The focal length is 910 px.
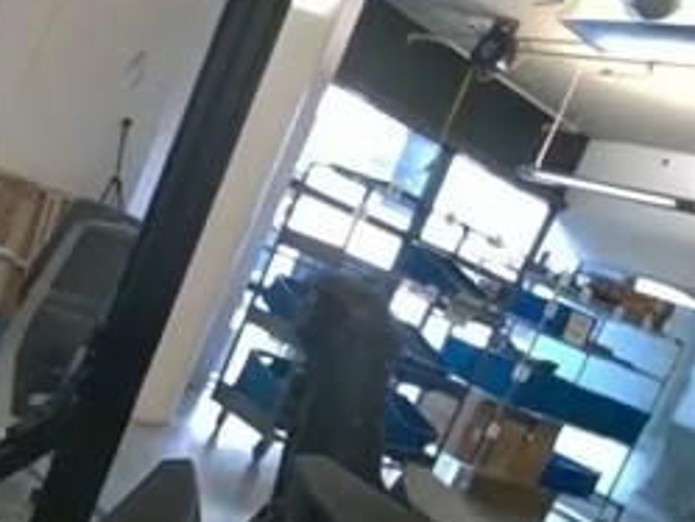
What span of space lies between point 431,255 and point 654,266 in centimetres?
125.8

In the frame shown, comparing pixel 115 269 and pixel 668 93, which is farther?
pixel 668 93

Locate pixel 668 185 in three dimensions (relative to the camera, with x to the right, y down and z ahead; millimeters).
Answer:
(1745, -405, 5552)

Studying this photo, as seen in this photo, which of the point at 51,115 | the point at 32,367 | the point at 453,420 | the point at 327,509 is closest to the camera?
the point at 327,509

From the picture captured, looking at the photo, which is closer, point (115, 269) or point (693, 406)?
point (115, 269)

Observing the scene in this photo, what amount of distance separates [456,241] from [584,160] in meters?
0.939

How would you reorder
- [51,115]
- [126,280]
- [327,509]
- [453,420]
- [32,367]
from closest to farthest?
[327,509]
[126,280]
[32,367]
[51,115]
[453,420]

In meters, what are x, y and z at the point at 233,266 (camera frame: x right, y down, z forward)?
(-0.632, 0.031, 4.893)

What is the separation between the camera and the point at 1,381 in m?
2.240

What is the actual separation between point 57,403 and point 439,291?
4881 millimetres

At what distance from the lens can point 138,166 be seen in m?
4.648

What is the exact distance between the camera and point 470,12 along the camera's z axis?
17.458 feet

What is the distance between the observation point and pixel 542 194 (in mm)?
5775

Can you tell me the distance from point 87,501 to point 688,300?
17.189ft

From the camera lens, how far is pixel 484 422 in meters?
5.168

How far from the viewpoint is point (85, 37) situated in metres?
4.397

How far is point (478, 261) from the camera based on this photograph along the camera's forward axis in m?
5.553

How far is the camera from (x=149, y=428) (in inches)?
179.51

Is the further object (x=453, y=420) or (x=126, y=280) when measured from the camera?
(x=453, y=420)

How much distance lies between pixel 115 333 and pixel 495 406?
15.485 feet

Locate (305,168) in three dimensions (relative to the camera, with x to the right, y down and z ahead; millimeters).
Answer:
(-257, -508, 5156)

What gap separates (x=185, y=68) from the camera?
468.1 centimetres

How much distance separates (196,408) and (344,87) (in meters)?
1.980
